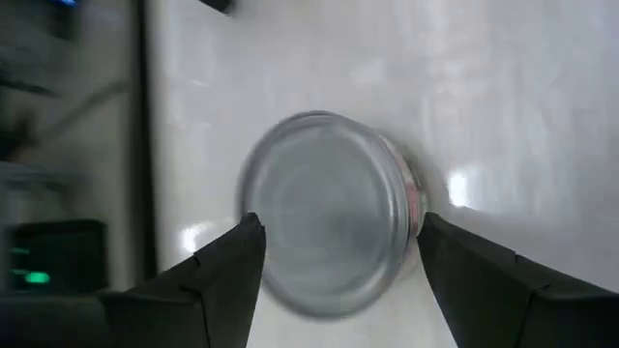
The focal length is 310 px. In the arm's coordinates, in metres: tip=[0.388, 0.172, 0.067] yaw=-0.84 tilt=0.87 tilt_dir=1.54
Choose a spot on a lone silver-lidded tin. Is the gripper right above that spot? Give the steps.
Lone silver-lidded tin: at (329, 222)
Spot straight below the gripper: (357, 232)
Gap right in the picture ≈ -0.012 m
Gap up in the picture ≈ 0.004 m
Picture right, in the arm's axes = (cos(yaw), sin(yaw)) = (cos(-0.84), sin(-0.84)) = (0.667, -0.745)
Picture up, in the arm's axes = (-sin(yaw), cos(yaw)) = (0.745, 0.667)
Move = gap right · picture right + gap up · picture up = -0.012 · (0.667, -0.745) + 0.004 · (0.745, 0.667) = (-0.005, 0.012) m
Target = tip + move = (0.388, 0.172) + (-0.005, 0.012) = (0.383, 0.184) m
Distance to move = √((-0.005)² + 0.012²) = 0.013 m
Lined up (within 0.02 m)? 0.013 < 0.02, so yes
